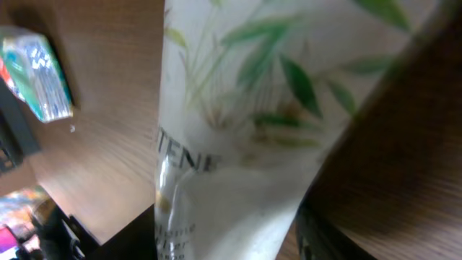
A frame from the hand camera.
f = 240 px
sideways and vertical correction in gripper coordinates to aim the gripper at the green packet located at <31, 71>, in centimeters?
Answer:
Move the gripper 16.8 centimeters left and 3.4 centimeters up.
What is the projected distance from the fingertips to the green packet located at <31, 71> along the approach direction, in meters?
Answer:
0.125 meters more.
